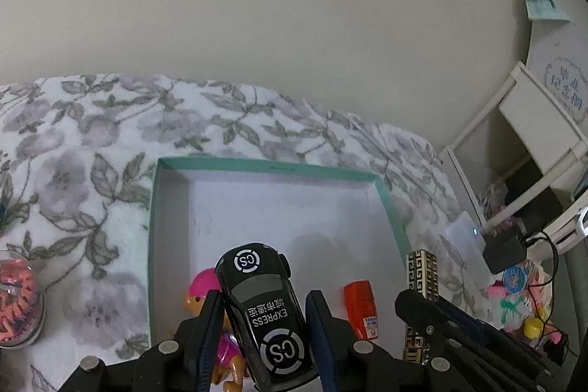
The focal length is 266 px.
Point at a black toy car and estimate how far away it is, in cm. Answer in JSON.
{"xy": [266, 320], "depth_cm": 10.3}
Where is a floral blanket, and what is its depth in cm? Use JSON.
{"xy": [69, 136], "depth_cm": 22.1}
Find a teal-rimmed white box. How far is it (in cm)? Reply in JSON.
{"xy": [264, 167], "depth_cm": 23.8}
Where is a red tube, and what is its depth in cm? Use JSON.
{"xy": [361, 313], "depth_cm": 19.8}
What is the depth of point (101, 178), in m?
0.212
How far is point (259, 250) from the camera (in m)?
0.122
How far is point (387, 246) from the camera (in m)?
0.262
